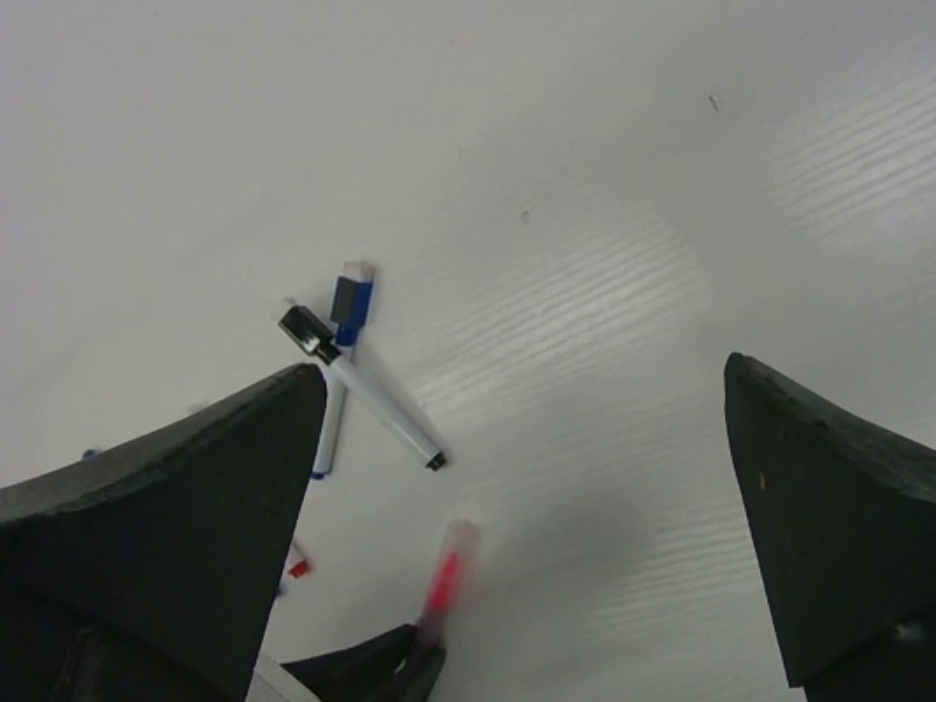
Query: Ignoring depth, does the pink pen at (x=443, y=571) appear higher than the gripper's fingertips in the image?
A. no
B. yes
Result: A. no
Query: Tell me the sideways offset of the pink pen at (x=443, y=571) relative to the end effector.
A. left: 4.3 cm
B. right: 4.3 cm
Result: A. left: 4.3 cm
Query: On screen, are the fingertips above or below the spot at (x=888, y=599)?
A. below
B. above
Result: B. above
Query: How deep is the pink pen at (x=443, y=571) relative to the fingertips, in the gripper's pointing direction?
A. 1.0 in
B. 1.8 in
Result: A. 1.0 in
